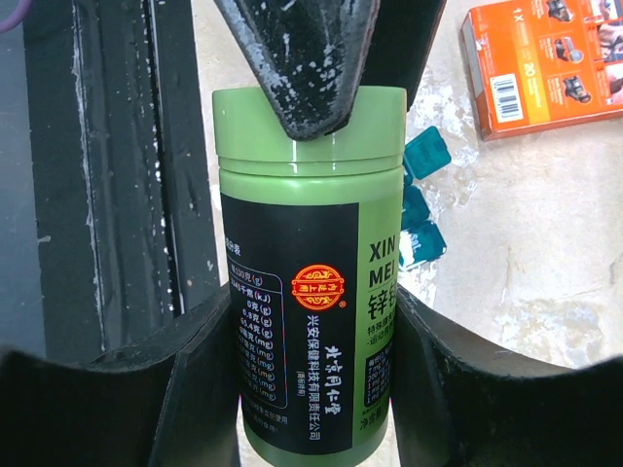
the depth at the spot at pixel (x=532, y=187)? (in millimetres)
303 millimetres
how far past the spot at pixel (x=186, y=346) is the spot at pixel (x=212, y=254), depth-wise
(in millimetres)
239 millimetres
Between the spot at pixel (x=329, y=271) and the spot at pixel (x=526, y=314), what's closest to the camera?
The spot at pixel (x=329, y=271)
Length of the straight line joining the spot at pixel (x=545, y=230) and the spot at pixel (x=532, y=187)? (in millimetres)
35 millimetres
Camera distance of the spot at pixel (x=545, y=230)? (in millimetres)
301 millimetres
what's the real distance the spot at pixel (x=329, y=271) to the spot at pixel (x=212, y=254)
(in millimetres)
248 millimetres
